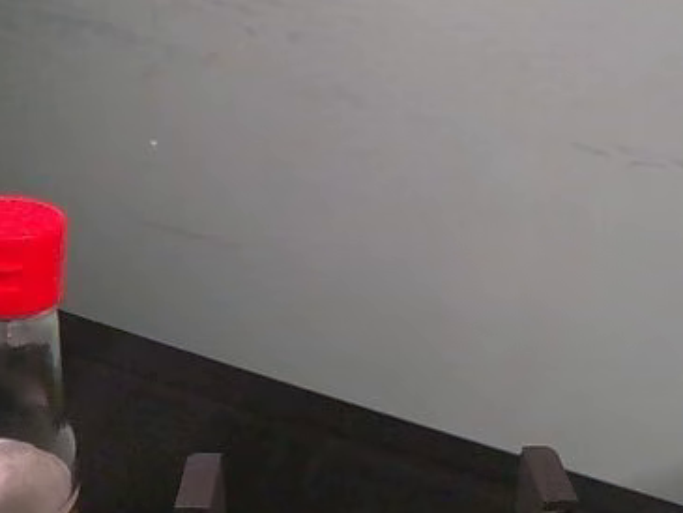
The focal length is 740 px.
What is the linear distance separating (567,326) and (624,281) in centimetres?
7.0

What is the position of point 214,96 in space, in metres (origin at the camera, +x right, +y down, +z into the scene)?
(-0.131, -0.165, 0.746)

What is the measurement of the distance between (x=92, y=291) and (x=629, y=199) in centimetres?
59.2

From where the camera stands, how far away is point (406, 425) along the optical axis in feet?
1.495

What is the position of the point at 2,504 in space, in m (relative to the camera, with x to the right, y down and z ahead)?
(-0.089, 0.065, 0.195)

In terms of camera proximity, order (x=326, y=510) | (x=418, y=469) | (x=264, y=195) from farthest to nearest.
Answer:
(x=264, y=195) → (x=418, y=469) → (x=326, y=510)

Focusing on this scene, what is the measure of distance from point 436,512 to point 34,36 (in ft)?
2.146

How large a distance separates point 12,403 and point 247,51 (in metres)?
0.582

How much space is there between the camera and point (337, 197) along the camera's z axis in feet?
2.467

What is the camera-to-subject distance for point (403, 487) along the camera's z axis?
39.9 centimetres

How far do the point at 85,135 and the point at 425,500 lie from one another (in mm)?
579

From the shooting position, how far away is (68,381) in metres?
0.430

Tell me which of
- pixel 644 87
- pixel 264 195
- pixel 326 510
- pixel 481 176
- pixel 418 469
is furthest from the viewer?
pixel 264 195

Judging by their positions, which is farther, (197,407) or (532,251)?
(532,251)

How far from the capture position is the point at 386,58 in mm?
696

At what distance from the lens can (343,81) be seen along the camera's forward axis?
712 millimetres

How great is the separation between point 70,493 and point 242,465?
18.0cm

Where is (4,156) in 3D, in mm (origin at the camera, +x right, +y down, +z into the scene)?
(-387, -115, 828)

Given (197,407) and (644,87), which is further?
(644,87)

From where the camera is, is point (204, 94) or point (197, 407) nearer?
point (197, 407)

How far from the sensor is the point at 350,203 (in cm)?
75.0

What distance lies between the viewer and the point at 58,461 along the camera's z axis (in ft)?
0.682

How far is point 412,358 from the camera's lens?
793 millimetres
